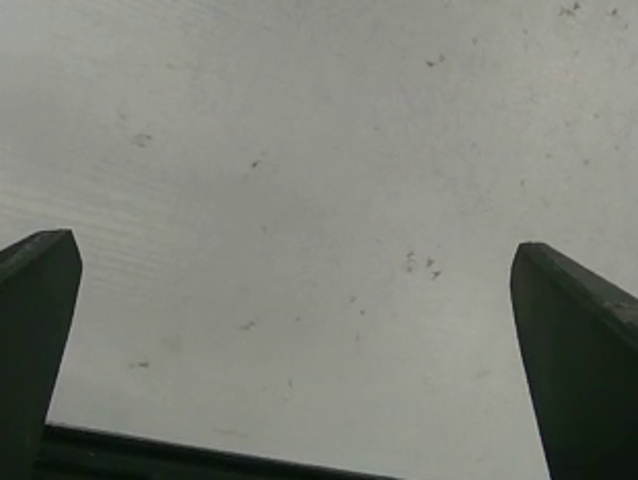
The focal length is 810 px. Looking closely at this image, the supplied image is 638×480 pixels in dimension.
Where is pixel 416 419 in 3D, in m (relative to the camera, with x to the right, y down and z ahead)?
(0.053, 0.095, 0.447)

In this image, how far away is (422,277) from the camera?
0.42 meters

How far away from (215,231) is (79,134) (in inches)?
3.00

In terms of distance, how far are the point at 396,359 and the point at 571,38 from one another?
0.622 ft

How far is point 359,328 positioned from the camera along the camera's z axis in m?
0.42

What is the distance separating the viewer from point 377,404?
0.44 m

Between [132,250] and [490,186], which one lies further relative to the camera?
[490,186]

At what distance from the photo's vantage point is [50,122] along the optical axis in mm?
342

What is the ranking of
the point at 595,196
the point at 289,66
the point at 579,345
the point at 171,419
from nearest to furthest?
1. the point at 579,345
2. the point at 289,66
3. the point at 171,419
4. the point at 595,196

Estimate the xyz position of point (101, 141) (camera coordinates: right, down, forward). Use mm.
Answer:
(-95, -43, 351)

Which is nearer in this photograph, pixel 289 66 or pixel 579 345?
pixel 579 345

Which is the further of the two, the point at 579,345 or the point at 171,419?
the point at 171,419

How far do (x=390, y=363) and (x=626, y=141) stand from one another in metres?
0.18

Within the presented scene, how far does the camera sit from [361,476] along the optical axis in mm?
446

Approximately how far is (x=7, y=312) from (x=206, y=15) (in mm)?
255

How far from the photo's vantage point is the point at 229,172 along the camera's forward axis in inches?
14.70

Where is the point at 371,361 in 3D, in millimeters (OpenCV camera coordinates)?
(27, 62, 427)

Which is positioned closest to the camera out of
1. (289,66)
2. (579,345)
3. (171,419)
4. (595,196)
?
(579,345)

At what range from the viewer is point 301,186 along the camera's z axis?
386 mm

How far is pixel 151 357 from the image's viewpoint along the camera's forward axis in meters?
0.39

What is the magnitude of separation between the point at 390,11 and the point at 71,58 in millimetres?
147

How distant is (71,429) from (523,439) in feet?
0.82

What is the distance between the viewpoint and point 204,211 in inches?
14.78
